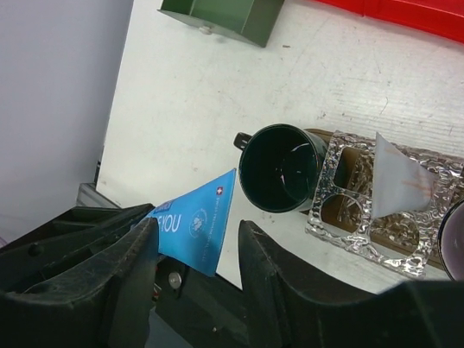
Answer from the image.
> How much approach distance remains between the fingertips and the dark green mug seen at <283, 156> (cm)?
Still 20.5 centimeters.
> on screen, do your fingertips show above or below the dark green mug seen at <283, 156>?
The fingertips appear below the dark green mug seen at <283, 156> in the picture.
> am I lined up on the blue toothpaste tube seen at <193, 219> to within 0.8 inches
yes
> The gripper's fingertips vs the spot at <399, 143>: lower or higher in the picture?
In the picture, the gripper's fingertips appear lower than the spot at <399, 143>.
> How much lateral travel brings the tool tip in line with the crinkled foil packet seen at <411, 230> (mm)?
Around 163 millimeters to the right.
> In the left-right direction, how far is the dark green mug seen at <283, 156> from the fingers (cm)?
I'd say 9.9 centimeters to the right.
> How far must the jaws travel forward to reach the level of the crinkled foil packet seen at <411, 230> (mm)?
Roughly 57 millimeters ahead of the tips.
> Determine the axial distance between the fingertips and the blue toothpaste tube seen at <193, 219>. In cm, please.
0.9 centimeters forward.
